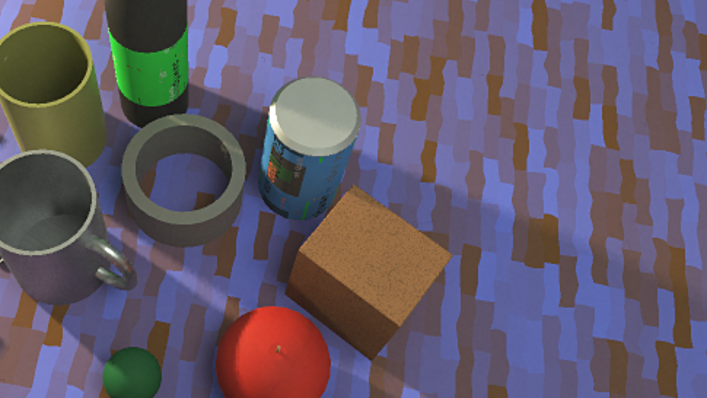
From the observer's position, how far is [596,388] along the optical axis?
2.142 feet

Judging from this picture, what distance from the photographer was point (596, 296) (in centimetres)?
68.6

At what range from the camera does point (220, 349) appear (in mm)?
557

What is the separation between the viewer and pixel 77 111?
1.897 feet

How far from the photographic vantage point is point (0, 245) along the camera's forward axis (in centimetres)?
50.1

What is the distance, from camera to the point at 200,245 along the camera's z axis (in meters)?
0.643

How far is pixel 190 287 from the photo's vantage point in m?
0.626

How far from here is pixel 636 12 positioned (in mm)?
822
